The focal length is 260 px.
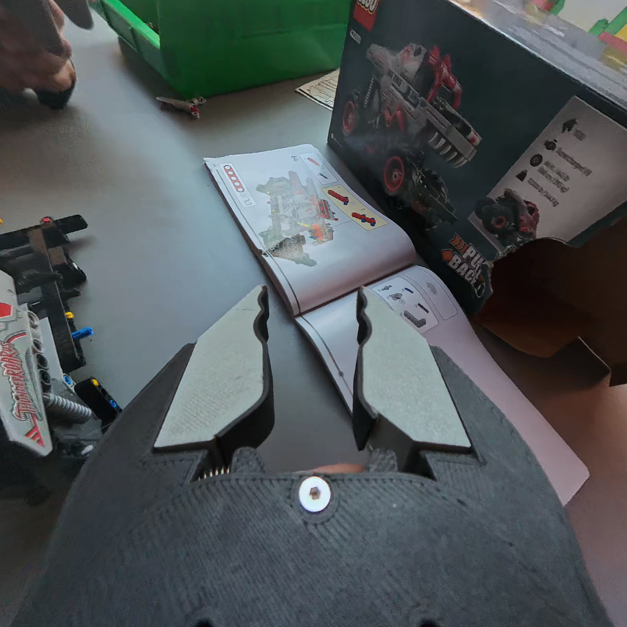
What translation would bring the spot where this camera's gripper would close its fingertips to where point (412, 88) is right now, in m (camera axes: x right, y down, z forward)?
(0.075, -0.156, 0.045)

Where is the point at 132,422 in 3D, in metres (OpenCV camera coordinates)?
(-0.046, 0.028, 0.067)

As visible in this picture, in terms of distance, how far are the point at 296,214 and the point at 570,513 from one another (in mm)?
293

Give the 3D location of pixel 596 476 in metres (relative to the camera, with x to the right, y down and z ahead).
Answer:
(0.193, 0.112, 0.180)

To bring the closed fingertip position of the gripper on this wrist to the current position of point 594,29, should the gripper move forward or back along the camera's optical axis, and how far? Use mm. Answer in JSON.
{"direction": "forward", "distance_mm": 56}

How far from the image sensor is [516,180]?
6.31 inches

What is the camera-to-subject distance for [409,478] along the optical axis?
0.172 ft

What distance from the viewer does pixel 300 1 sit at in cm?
30.8

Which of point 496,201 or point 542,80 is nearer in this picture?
point 542,80

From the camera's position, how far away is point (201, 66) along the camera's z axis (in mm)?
295

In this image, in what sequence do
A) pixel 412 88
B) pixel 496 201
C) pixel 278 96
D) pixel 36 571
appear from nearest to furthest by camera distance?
pixel 36 571
pixel 496 201
pixel 412 88
pixel 278 96

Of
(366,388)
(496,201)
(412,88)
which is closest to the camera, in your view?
(366,388)

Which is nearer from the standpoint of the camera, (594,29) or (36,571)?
(36,571)

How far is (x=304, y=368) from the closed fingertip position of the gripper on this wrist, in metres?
0.062

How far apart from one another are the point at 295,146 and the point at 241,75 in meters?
0.130

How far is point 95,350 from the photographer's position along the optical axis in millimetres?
169

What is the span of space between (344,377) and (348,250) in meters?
0.105

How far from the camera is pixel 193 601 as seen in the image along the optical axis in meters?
0.038

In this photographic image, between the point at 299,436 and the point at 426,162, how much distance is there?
22.4 centimetres

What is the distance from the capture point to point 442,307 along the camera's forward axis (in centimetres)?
21.4

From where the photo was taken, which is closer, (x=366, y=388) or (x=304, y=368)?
(x=366, y=388)

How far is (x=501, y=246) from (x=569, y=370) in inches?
5.07

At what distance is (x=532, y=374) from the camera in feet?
0.689

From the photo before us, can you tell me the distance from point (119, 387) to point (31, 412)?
3.03 inches

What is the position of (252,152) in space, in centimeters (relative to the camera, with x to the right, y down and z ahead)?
(-6.7, -17.6, 28.8)

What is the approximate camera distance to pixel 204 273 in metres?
0.208

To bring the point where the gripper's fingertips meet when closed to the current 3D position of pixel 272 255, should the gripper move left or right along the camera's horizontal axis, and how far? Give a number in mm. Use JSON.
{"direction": "left", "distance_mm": 33}
